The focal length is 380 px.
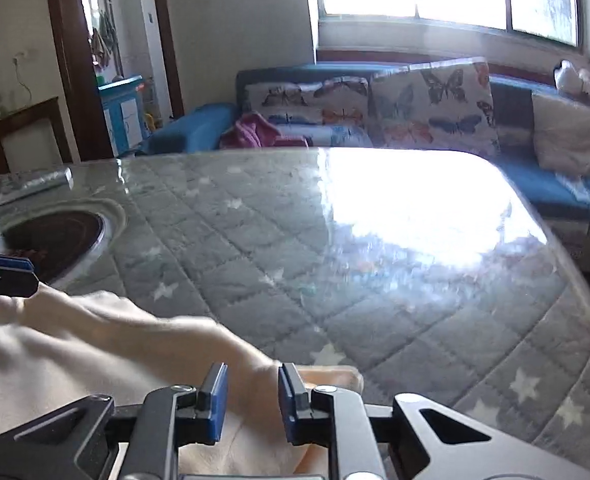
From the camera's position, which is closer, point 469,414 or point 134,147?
point 469,414

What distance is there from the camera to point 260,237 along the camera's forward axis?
362mm

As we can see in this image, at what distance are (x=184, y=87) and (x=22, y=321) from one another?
7.059ft

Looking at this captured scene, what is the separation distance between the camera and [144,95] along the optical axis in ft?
12.772

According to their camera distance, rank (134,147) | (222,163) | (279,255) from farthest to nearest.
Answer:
(134,147) → (222,163) → (279,255)

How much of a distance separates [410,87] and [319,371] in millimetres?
1816

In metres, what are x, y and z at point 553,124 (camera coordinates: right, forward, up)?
(1.398, 1.619, 0.652)

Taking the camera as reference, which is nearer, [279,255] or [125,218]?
[279,255]

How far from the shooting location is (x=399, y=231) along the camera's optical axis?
35.9 cm

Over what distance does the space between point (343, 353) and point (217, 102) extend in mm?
2118

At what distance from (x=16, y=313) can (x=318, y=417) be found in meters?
0.262

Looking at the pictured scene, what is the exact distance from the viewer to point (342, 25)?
2.369 metres

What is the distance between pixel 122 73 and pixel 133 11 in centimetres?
83.7

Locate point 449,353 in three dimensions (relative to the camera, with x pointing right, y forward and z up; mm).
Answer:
(100, 221, -69)

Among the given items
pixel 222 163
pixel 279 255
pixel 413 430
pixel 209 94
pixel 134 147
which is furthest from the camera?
pixel 134 147

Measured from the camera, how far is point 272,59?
1957 mm

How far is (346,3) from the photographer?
7.855ft

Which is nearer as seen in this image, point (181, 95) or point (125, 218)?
point (125, 218)

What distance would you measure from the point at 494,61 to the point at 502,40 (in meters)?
0.189

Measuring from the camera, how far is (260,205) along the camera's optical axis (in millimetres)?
430

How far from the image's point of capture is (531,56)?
7.173ft

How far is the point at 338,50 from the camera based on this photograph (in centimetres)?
212.8

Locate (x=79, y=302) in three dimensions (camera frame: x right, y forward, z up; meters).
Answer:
(-0.157, 0.242, -0.043)
